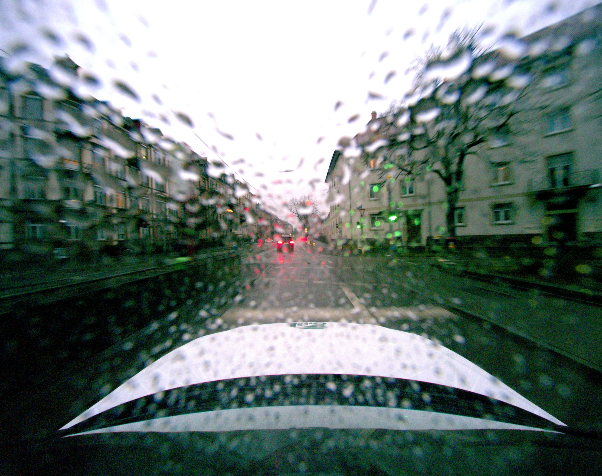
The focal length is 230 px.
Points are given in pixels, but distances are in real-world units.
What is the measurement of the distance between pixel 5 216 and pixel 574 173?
4459 cm

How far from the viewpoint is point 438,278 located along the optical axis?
769 cm

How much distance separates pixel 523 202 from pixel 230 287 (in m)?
21.6

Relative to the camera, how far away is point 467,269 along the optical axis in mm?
7992

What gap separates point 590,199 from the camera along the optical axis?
574 inches

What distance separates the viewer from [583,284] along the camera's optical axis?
17.2ft

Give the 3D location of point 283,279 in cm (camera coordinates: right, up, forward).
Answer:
(-79, -157, 835)

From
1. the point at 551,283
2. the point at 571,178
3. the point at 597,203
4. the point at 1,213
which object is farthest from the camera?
the point at 1,213

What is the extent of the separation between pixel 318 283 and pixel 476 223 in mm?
17745

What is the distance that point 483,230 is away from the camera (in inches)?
724

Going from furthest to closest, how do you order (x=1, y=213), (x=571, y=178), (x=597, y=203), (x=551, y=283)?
(x=1, y=213), (x=571, y=178), (x=597, y=203), (x=551, y=283)

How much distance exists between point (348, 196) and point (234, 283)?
18797 mm

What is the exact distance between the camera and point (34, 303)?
2.17 metres

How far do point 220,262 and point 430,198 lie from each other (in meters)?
20.1

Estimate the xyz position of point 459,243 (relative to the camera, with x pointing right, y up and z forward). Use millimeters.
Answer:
(13287, -594, 19359)

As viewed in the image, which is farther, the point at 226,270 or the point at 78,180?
the point at 78,180

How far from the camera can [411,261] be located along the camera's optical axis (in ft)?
42.5

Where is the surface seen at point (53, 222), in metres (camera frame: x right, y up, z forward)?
(-23.20, 1.33, 20.81)

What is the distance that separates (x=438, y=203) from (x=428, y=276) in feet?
48.2

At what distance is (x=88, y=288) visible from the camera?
99.3 inches

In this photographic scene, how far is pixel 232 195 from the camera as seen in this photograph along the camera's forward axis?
6762 centimetres

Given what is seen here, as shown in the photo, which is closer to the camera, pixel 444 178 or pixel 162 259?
pixel 162 259

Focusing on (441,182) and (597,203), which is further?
(441,182)
